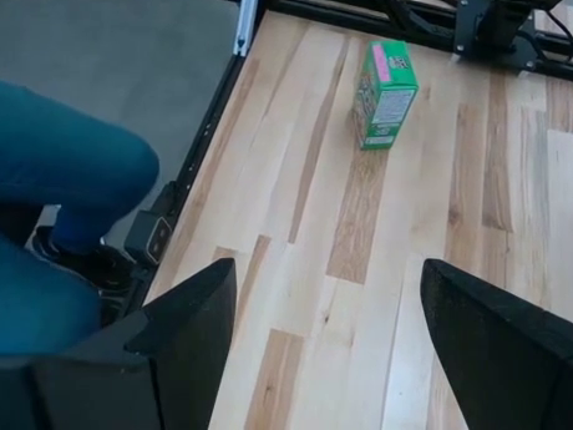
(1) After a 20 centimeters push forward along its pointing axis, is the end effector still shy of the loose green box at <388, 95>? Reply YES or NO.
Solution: YES
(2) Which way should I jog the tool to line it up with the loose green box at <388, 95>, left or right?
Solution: right
